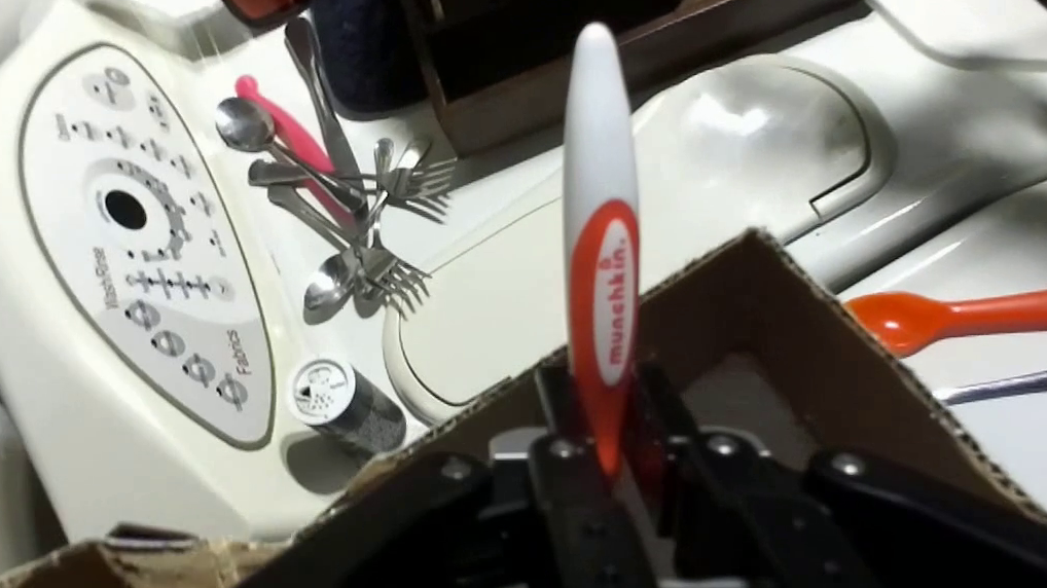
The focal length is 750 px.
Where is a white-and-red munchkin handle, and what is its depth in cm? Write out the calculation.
Pixel: (602, 235)
Opposite edges: (565, 252), (638, 250)
Span in the image = √((638 − 565)² + (252 − 250)²) = 73 px
True span ≈ 1.5 cm
Distance = focal length × true span ÷ span in the image = 750 × 1.5 ÷ 73 = 15.4 cm
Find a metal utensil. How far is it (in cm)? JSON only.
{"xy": [300, 35], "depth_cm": 62.1}
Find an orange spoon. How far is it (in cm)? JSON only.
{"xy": [908, 321], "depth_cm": 41.0}
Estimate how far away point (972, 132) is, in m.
0.444
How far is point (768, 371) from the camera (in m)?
0.276
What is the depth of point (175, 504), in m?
0.433
